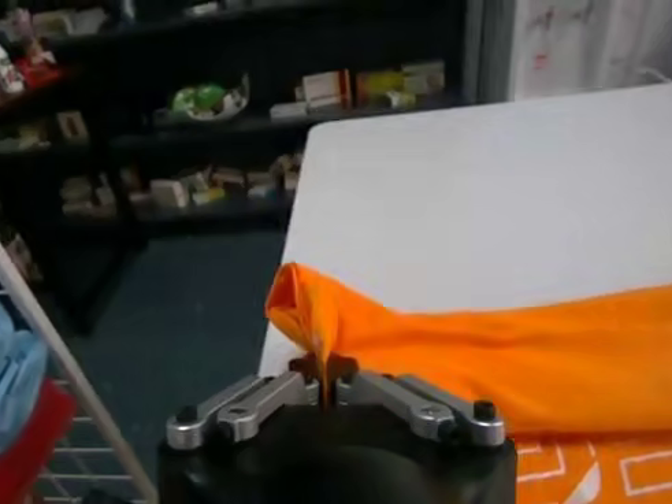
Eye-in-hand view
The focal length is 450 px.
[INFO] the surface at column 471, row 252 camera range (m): 0.35
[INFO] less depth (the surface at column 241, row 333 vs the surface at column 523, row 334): surface at column 523, row 334
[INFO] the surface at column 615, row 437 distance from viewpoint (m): 0.24
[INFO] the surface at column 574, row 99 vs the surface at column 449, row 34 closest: surface at column 574, row 99
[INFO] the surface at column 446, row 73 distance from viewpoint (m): 1.76
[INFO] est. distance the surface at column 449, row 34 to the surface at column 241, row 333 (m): 1.31
